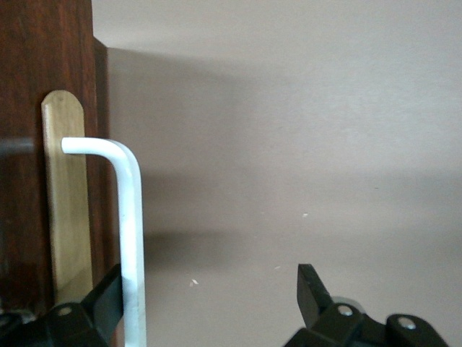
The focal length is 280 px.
Query: Break down the path from the hand to the handle bar at 131,238 into its three gripper-frame parts. Answer in cm.
Result: 3.7 centimeters to the left, 3.6 centimeters up and 3.2 centimeters back.
